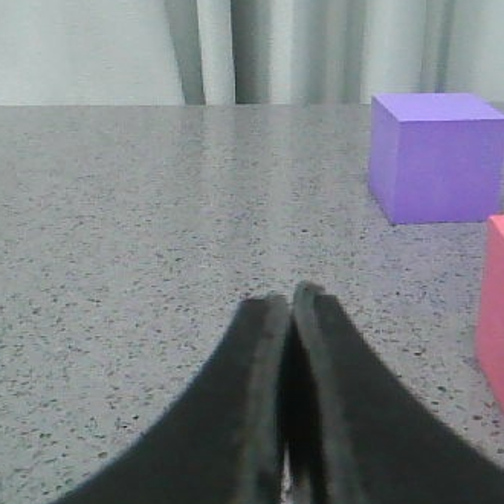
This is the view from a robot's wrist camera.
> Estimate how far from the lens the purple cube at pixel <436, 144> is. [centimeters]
39.9cm
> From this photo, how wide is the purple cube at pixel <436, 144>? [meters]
0.079m
